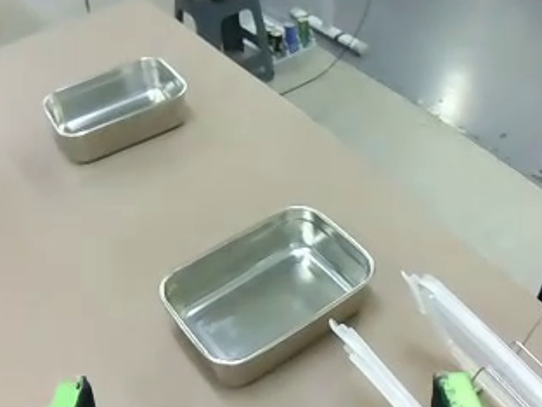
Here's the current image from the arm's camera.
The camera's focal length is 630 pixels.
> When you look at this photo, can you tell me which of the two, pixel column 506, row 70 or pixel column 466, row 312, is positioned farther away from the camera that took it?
pixel column 506, row 70
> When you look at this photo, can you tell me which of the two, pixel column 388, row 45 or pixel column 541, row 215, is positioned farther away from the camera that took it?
pixel column 388, row 45
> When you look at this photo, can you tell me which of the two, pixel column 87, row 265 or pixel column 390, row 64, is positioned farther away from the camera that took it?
pixel column 390, row 64
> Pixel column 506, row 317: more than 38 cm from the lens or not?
yes
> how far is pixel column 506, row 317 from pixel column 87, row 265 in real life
45 cm
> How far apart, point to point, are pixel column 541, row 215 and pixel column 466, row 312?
171 cm
